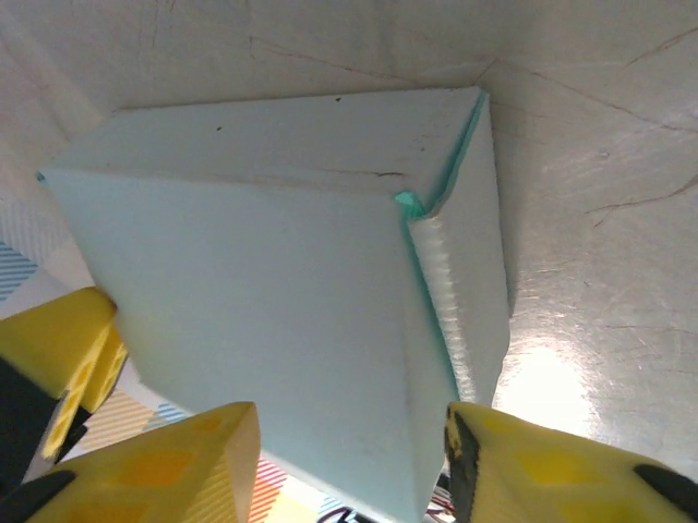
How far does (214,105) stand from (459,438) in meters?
0.126

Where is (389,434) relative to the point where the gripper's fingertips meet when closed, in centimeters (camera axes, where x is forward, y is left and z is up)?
(1.9, -1.0, -1.0)

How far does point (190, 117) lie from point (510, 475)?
0.445 feet

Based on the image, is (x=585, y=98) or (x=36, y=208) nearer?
(x=585, y=98)

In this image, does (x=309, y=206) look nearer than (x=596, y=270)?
Yes

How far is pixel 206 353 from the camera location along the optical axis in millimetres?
151

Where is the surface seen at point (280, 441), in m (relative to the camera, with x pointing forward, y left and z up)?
(0.156, 0.023, -0.065)

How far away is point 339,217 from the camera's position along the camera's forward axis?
0.274 feet

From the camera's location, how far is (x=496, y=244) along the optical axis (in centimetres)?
12.2

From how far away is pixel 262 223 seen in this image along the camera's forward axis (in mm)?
97

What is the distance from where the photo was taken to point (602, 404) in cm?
17.8

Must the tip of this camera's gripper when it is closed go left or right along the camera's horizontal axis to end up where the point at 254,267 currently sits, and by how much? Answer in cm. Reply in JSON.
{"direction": "left", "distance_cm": 2.4}

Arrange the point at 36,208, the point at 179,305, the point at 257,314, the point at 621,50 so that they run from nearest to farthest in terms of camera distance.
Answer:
the point at 621,50 → the point at 257,314 → the point at 179,305 → the point at 36,208

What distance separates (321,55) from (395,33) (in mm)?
22

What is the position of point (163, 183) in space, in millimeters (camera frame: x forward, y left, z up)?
(112, 48, 21)

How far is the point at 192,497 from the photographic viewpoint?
5.9cm

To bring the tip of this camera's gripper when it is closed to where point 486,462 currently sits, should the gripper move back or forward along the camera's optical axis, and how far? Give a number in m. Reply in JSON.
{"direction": "back", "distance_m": 0.024}

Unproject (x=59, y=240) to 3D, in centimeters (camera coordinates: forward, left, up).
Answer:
(40.0, 26.8, 2.1)

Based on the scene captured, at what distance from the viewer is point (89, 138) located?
156mm

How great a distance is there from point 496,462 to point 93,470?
6.1 centimetres

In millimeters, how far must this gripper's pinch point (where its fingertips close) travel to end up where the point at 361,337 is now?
19

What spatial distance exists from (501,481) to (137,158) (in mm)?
124

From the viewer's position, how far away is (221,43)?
122 mm

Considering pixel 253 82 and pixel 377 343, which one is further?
pixel 253 82

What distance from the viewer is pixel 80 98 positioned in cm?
18.2

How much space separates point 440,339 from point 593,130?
2.26 inches

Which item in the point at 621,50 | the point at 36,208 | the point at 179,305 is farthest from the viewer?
the point at 36,208
